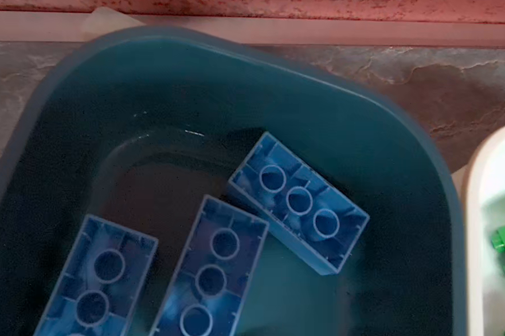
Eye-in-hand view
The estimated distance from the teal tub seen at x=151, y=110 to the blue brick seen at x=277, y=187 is 6.9 cm.
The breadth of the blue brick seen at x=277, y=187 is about 3.5 cm.
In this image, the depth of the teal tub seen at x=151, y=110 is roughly 18.4 cm.
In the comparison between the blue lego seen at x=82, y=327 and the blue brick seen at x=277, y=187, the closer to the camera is the blue lego.
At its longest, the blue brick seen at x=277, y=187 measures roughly 6.4 cm.
